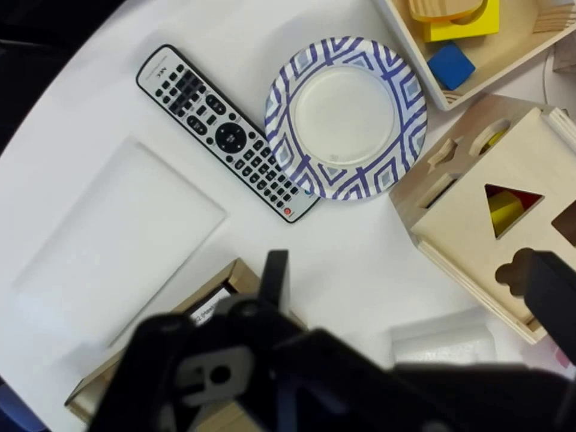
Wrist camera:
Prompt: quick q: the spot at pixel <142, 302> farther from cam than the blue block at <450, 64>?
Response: yes

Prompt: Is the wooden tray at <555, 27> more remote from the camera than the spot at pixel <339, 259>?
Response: no

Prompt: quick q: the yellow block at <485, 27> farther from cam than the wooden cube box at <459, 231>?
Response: yes

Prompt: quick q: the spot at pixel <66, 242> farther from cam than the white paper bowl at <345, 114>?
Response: yes

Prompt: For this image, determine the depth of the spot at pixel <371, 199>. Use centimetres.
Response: about 45 cm

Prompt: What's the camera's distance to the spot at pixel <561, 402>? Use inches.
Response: about 3 in

